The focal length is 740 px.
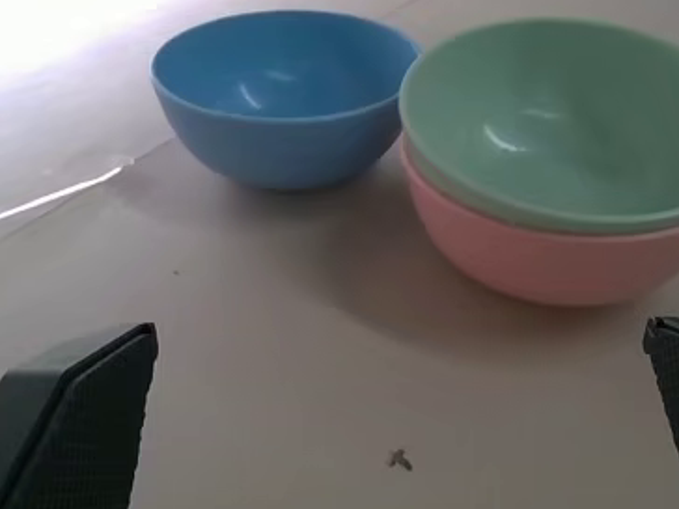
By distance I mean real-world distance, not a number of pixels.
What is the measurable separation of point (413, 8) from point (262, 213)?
0.873 ft

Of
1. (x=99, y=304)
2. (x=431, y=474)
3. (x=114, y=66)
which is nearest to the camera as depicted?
(x=431, y=474)

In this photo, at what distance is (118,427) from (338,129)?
22.0 cm

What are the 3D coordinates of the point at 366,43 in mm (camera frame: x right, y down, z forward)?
(13, -100, 353)

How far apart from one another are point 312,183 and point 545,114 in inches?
4.38

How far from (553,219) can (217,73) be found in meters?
0.20

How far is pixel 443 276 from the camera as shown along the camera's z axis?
0.999 feet

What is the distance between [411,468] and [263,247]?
13.2cm

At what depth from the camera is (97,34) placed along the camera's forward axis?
51.2 centimetres

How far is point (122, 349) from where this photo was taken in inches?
3.50

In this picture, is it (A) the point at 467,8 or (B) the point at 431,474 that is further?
(A) the point at 467,8

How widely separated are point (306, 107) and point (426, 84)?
0.253ft

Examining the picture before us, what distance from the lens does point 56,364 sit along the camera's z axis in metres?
0.08

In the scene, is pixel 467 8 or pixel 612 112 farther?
pixel 467 8

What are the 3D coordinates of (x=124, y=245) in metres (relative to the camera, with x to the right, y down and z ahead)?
(-0.095, -0.004, 0.324)

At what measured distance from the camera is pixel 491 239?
0.810 feet

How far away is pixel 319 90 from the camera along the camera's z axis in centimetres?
36.5

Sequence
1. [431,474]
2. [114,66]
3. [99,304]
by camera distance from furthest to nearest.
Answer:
[114,66] > [99,304] > [431,474]

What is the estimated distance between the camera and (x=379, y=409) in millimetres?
244

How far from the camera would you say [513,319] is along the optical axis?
281mm

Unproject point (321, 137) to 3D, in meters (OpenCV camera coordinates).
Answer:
(-0.007, -0.046, 0.292)

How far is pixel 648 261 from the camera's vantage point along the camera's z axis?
238 mm

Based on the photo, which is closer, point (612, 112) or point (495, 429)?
point (495, 429)
